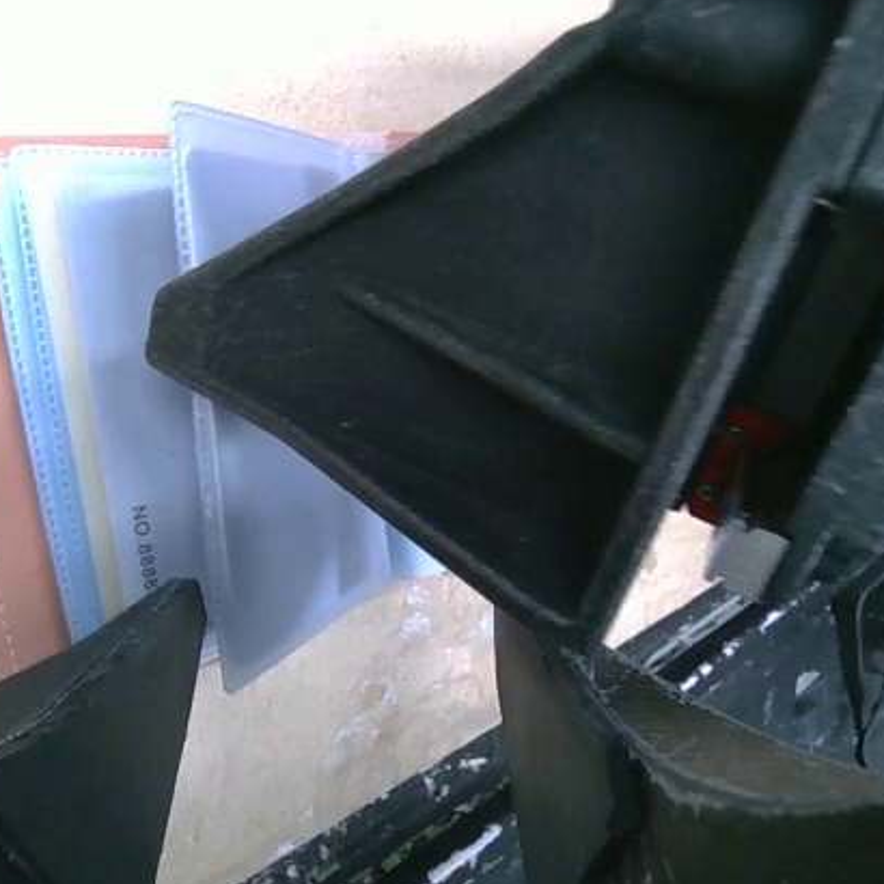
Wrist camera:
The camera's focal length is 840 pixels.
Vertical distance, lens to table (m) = 0.158
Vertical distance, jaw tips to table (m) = 0.038
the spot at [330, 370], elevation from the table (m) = 0.062
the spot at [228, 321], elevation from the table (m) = 0.047
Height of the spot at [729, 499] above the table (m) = 0.103
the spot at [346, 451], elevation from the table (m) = 0.064
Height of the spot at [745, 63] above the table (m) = 0.114
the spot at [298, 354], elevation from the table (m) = 0.057
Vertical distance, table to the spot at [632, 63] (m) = 0.104
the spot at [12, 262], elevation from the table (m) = 0.000
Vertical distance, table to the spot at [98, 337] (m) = 0.000
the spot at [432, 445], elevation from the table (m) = 0.075
